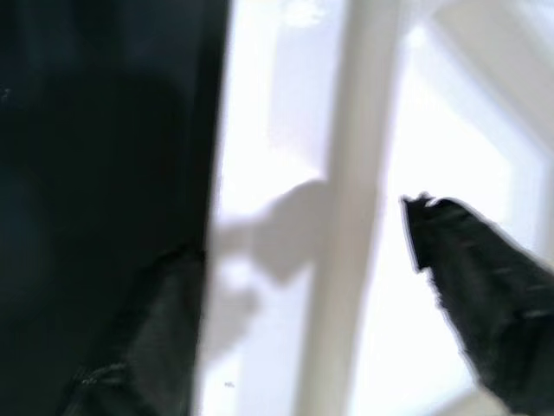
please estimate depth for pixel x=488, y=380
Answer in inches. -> 2.7 inches.
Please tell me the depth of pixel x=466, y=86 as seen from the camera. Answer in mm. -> 158 millimetres.
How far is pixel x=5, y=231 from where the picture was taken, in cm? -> 9.1 centimetres.
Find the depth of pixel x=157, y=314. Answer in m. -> 0.070 metres.
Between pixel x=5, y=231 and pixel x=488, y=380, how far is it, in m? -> 0.117 metres.
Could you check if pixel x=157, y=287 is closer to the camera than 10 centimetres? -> Yes.
